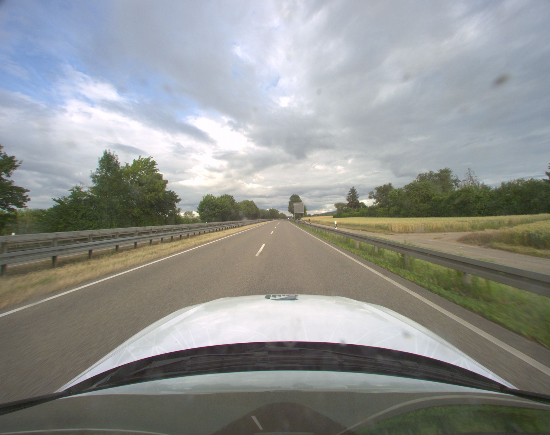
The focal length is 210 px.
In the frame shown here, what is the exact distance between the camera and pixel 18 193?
1636cm

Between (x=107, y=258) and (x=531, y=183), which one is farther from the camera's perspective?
(x=531, y=183)

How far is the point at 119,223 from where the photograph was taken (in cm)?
2675

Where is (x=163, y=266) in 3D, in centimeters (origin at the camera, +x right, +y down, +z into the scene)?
(-368, 157, 656)

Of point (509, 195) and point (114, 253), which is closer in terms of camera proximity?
point (114, 253)

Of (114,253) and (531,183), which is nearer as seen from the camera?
(114,253)

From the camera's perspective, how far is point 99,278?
5.35 m

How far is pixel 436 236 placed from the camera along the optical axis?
18885mm

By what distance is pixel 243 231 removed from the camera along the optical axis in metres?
23.9

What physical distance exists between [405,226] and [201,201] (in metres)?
56.9

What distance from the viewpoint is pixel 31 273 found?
666 centimetres

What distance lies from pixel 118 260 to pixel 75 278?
2.41 meters

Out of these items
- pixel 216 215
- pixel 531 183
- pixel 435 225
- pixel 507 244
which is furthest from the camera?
pixel 216 215

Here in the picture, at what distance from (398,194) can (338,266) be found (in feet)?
265

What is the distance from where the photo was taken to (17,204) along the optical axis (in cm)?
1597

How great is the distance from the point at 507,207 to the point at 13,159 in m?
60.0

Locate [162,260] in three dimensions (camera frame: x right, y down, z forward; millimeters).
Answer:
(-4290, 1599, 7615)

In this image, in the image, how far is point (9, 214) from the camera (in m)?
15.4

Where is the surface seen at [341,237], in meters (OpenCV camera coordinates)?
(4.22, 1.39, 13.79)

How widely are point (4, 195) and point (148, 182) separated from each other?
15711mm

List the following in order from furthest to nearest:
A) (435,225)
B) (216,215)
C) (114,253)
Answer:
(216,215)
(435,225)
(114,253)

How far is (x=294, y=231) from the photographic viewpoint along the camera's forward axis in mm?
22217

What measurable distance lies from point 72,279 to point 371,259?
8575 mm
